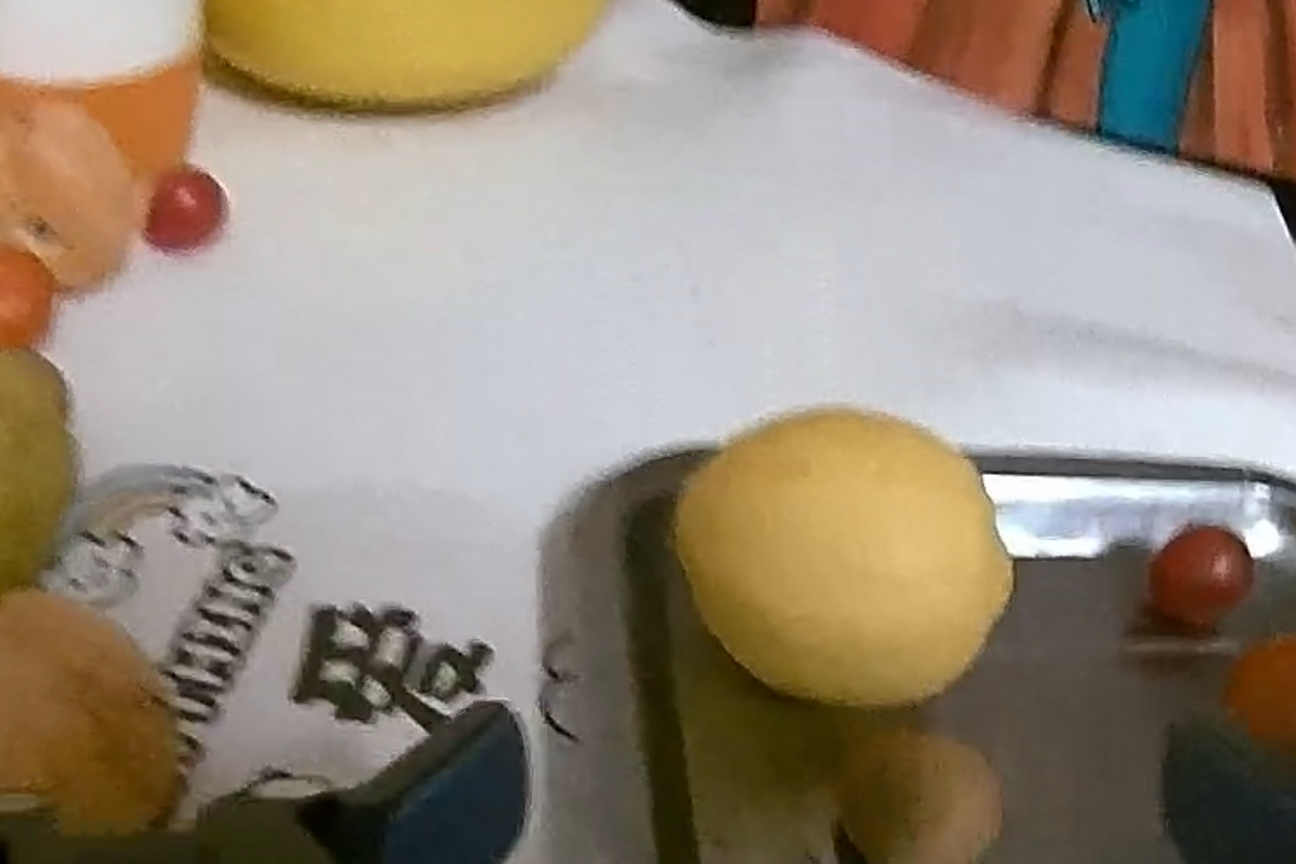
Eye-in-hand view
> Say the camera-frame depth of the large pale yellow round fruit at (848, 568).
around 22.8 cm
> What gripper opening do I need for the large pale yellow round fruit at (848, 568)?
around 5.8 cm
